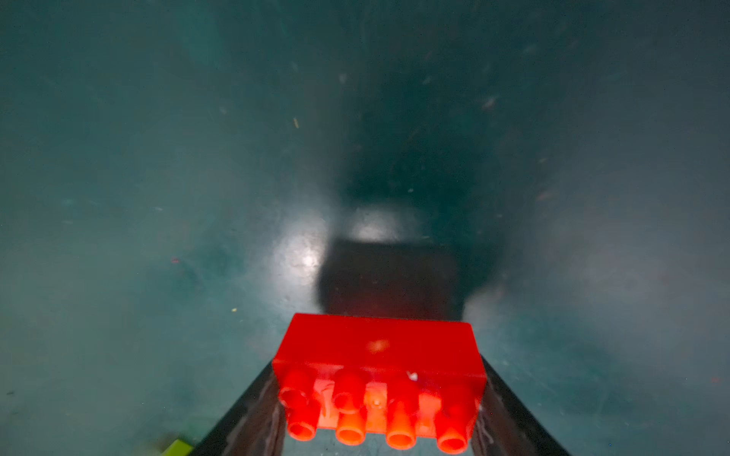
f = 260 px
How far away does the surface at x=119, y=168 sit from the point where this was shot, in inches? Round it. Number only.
4

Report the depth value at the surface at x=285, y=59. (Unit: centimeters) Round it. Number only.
8

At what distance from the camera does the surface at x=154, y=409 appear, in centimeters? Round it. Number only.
17

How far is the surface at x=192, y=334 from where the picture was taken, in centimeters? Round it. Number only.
13

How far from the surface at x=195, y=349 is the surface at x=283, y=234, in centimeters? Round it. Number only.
9

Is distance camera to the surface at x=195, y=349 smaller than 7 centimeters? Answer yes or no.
No.

